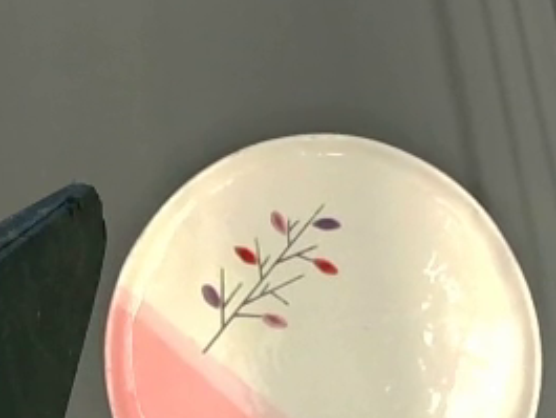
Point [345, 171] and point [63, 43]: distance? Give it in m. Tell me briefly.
The distance is about 0.169 meters.
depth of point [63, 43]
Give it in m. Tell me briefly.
Estimated at 0.444 meters.
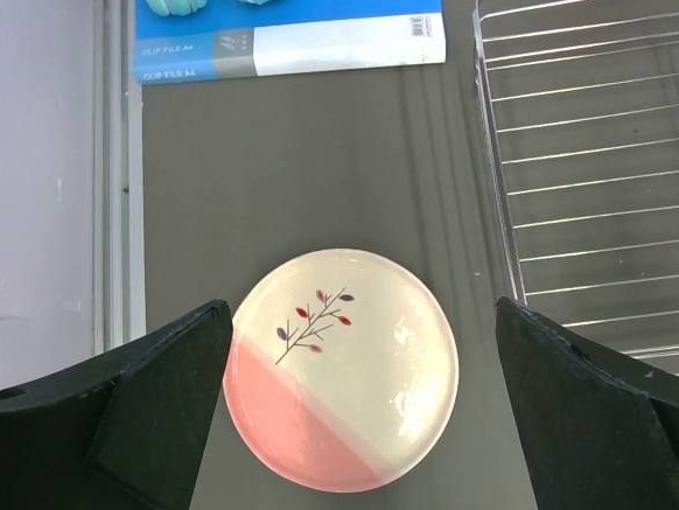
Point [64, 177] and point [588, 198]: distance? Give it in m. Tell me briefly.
The distance is about 0.519 meters.
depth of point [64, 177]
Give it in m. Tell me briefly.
Estimated at 0.477 meters.
